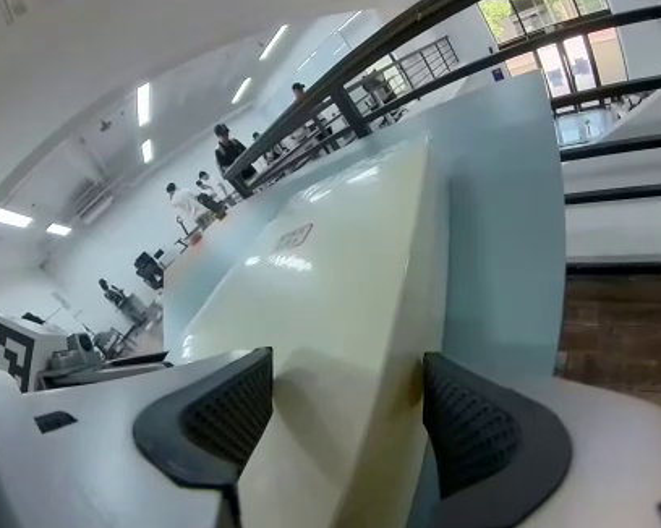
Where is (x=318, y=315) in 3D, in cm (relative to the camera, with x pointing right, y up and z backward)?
(-0.6, -2.5, -12.0)

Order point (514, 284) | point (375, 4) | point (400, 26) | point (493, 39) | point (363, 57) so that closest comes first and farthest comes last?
point (514, 284) → point (400, 26) → point (363, 57) → point (375, 4) → point (493, 39)

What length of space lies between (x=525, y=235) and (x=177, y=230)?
6.340 meters

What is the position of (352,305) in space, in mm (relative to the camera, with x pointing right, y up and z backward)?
(10, -19, -112)

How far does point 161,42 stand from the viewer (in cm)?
133.6

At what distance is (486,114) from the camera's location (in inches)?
12.14

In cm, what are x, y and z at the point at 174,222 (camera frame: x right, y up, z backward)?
(-367.1, 88.2, -517.8)

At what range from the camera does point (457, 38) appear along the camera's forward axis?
395.5cm

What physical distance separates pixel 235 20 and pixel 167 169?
4363mm

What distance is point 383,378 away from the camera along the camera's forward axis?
8.5 cm

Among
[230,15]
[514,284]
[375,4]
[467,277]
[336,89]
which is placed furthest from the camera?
[375,4]

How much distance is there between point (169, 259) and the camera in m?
5.193

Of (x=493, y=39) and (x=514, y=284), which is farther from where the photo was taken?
(x=493, y=39)

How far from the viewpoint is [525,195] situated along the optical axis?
15.7cm

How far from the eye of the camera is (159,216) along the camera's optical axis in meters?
5.020

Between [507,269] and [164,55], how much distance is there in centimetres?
257.3

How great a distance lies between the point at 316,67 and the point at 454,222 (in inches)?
235.76

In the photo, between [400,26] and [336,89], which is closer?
[400,26]

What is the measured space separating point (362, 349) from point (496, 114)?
407mm

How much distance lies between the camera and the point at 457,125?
0.346 meters

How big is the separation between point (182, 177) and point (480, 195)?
6445mm

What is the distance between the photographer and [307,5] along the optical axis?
6.908 ft
